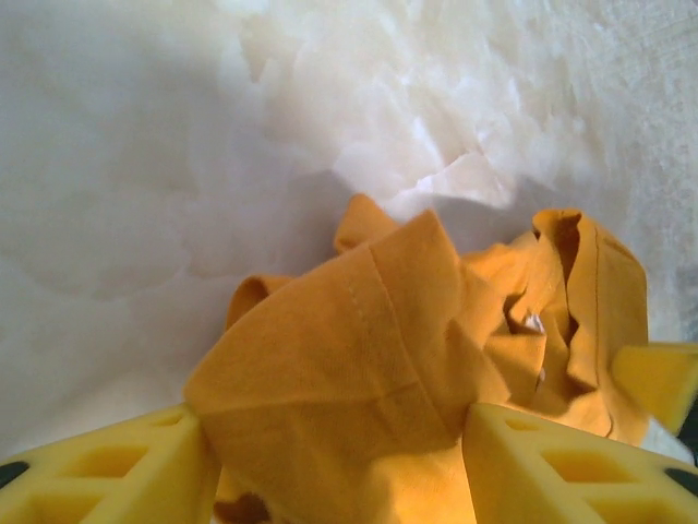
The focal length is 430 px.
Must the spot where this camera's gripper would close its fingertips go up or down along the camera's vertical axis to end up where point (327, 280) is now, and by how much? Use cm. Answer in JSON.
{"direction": "up", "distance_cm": 3.1}

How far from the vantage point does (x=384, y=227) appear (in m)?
0.14

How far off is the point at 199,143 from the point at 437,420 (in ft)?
0.32

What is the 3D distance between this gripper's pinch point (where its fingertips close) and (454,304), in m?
0.04

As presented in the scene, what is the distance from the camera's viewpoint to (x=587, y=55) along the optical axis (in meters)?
0.30

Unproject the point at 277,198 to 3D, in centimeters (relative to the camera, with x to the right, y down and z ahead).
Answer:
(-2.1, -2.2, 13.8)

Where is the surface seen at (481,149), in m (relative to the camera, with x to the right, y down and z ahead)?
(0.069, -0.057, 0.210)

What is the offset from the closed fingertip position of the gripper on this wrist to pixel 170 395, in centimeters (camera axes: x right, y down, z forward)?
(-4.6, 0.0, 2.0)

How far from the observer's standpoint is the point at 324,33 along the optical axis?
0.503 feet

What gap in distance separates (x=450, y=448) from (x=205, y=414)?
0.166ft

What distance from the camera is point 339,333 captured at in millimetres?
87

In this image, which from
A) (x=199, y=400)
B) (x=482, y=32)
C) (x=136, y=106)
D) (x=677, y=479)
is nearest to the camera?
(x=677, y=479)

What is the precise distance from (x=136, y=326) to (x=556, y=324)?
0.17 metres

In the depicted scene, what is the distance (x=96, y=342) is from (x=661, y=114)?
0.49 m

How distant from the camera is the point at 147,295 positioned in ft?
0.37

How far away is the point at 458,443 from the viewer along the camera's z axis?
9.1 centimetres

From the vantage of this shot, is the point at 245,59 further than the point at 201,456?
Yes

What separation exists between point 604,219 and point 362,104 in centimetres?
22.6

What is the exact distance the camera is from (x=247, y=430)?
8.2 cm

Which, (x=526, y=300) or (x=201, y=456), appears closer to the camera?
(x=201, y=456)

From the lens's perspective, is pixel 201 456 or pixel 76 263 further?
pixel 76 263

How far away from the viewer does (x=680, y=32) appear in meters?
0.45

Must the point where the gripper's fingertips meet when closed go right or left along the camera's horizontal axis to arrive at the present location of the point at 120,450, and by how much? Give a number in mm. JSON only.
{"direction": "left", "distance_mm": 39}

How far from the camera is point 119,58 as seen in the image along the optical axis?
0.363ft

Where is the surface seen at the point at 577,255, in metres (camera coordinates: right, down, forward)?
(0.113, -0.005, 0.204)

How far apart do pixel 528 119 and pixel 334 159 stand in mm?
147

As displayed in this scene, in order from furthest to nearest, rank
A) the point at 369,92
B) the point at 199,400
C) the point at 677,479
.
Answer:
the point at 369,92, the point at 199,400, the point at 677,479
